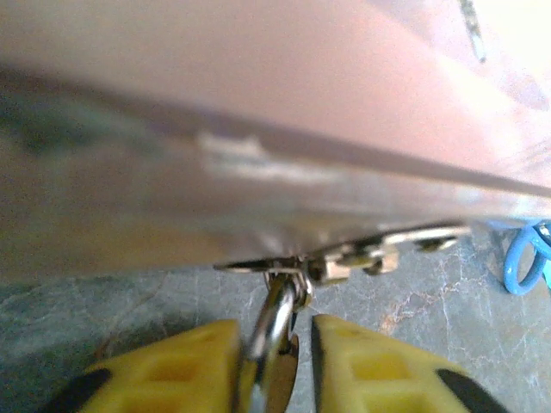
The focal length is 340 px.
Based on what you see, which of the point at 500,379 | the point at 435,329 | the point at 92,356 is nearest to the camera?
the point at 92,356

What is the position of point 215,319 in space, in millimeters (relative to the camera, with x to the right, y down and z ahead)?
(-17, 34, 103)

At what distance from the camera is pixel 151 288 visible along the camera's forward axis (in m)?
0.093

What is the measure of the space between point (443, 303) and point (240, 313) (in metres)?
0.145

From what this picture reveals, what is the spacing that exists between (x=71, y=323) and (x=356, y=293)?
0.362 ft

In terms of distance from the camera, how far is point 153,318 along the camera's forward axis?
0.301 feet

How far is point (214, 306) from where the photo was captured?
0.104 m

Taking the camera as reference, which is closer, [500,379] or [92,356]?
[92,356]

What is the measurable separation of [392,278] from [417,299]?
2.5cm

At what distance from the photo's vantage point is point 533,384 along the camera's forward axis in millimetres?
266

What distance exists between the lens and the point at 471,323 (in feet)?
0.713

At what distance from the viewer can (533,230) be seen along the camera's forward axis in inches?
10.11

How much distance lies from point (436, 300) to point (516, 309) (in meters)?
0.138

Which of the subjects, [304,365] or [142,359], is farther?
[304,365]

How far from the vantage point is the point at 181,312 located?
97 millimetres

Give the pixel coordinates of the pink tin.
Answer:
[258,86]

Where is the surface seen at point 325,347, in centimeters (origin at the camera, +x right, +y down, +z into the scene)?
(1.1, 3.0, 7.2)

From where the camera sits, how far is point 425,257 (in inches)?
7.71
